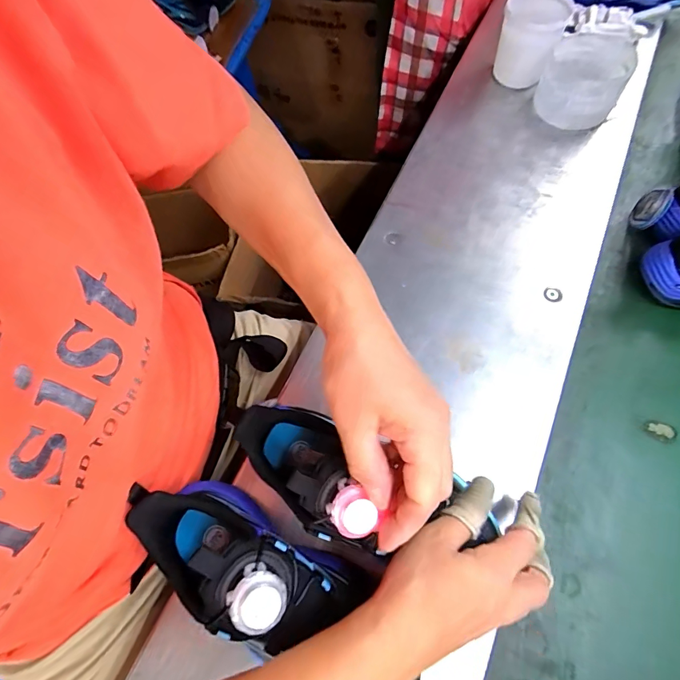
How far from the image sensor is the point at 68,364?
17.1cm

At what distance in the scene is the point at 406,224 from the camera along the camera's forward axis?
18.14 inches

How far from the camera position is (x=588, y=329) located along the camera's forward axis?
1.356ft

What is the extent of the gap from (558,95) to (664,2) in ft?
0.968

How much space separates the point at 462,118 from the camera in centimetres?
52.9

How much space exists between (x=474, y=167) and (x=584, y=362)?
26.1 cm

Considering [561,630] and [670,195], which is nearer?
[561,630]

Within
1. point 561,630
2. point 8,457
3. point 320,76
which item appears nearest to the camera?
point 8,457

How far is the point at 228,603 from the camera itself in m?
0.230

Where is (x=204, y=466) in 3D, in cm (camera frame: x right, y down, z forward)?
(-12.4, 11.5, 36.5)

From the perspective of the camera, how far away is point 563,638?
0.310 m

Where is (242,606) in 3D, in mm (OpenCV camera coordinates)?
(-53, 145, 217)

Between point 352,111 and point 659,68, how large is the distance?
752 millimetres

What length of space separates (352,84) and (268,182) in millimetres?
1012

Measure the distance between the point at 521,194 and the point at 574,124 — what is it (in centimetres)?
12.5

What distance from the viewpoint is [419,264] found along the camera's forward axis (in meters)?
0.439

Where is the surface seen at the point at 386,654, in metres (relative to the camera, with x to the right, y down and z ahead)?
(0.024, 0.161, 0.205)

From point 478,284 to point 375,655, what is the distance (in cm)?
33.1

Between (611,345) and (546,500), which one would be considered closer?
(546,500)

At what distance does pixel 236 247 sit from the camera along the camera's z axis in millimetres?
715

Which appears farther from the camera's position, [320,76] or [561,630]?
[320,76]

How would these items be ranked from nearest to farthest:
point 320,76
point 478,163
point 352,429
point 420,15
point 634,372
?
point 352,429
point 634,372
point 478,163
point 420,15
point 320,76

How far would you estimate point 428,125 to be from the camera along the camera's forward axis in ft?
1.700
